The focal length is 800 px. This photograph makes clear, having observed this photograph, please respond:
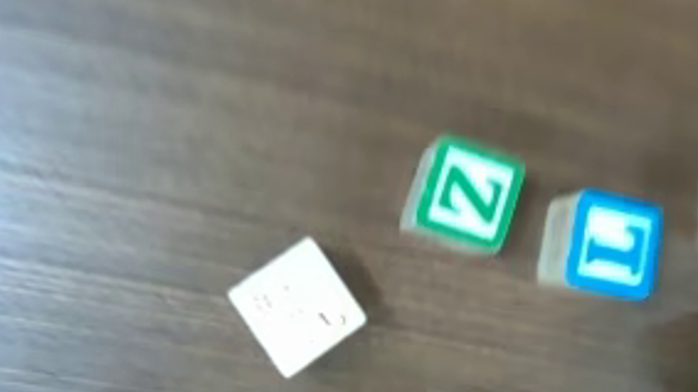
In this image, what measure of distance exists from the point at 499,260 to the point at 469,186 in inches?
1.67

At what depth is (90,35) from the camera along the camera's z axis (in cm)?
28.4

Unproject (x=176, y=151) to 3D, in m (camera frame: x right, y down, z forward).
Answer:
(-0.057, -0.015, 0.281)

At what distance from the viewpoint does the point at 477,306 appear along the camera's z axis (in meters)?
0.282

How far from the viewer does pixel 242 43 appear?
28.7 centimetres

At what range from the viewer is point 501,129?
290 mm

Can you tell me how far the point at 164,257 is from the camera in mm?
277

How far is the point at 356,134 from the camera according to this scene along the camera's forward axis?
286 mm

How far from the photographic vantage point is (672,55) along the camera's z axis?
0.978ft

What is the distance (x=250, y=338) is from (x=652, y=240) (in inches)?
5.43

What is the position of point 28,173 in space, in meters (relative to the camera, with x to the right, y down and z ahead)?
(-0.102, -0.008, 0.278)

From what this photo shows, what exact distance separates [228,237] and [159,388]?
0.052 meters

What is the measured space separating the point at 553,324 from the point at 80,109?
0.178 metres

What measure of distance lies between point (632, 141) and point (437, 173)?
89 mm

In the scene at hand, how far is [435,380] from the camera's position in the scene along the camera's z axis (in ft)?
0.913

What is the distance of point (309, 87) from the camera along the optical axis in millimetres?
287

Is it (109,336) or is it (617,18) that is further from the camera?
(617,18)

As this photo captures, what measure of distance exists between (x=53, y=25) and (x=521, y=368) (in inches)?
7.81

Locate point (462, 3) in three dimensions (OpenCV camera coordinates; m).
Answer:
(0.043, -0.072, 0.294)
